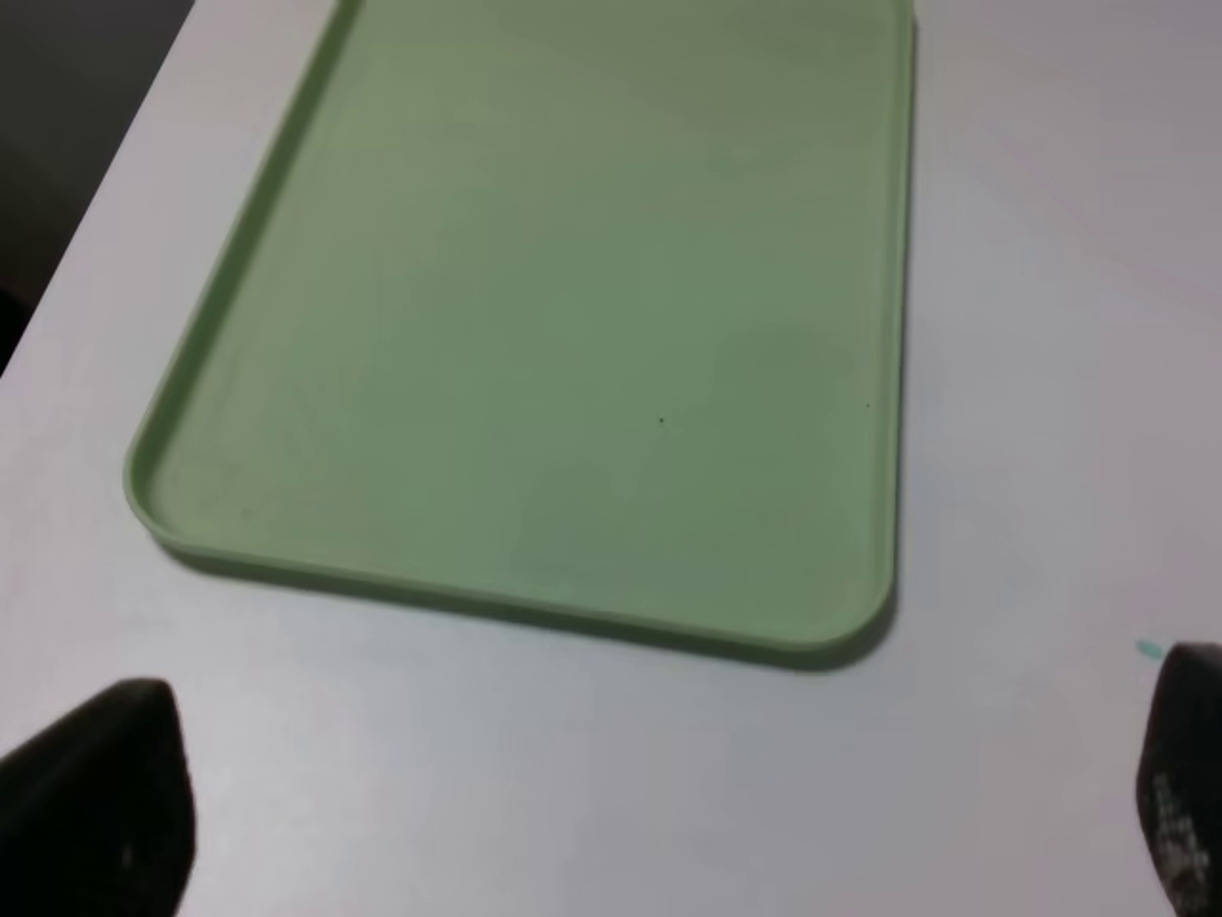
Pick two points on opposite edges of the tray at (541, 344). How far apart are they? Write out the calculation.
True size ≈ 27.1 cm
Edges: (198, 309), (900, 334)
Size in the image = sqrt((900 - 198)^2 + (334 - 309)^2) = 702 px
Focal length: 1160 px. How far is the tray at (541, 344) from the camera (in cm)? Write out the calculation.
Distance from the camera = focal length * true size / size in the image = 1160 * 27.1 / 702 = 44.8 cm
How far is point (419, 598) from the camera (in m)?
0.389
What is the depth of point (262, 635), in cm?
37.9
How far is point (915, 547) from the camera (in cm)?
40.8
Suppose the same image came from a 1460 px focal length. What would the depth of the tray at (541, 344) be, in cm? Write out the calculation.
Distance from the camera = focal length * true size / size in the image = 1460 * 27.1 / 702 = 56.4 cm
